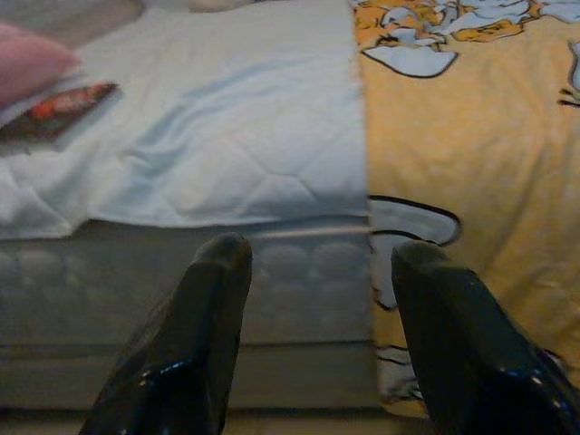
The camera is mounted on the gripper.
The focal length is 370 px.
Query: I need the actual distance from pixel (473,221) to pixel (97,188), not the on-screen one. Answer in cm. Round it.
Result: around 45 cm
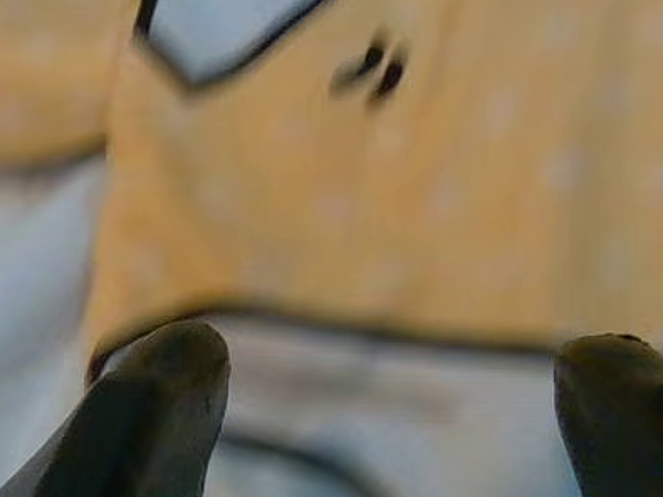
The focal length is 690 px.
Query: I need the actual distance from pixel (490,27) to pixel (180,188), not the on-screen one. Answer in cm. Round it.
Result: around 10 cm
